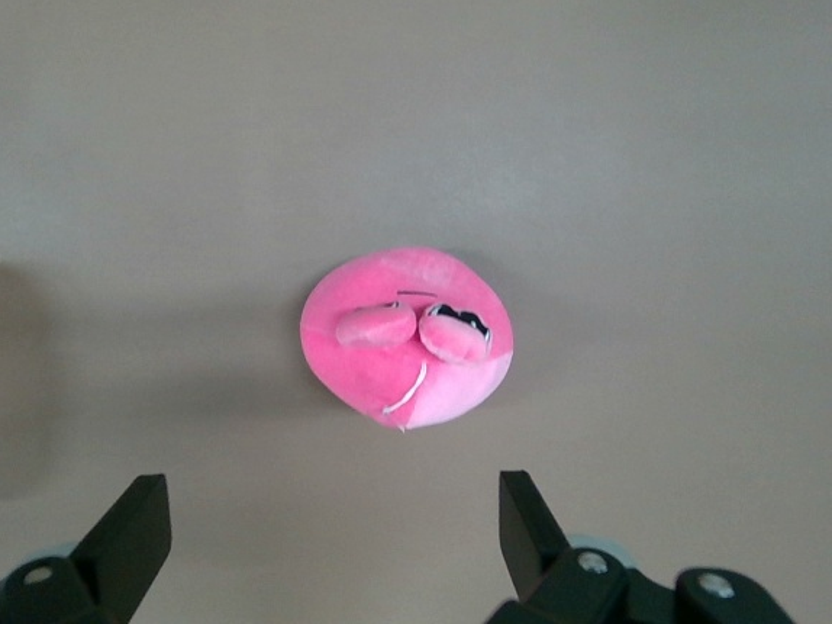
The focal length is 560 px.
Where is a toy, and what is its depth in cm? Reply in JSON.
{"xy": [405, 333], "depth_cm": 40.5}
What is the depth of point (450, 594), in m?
0.599
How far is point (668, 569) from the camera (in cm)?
59.1
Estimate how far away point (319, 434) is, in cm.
58.7
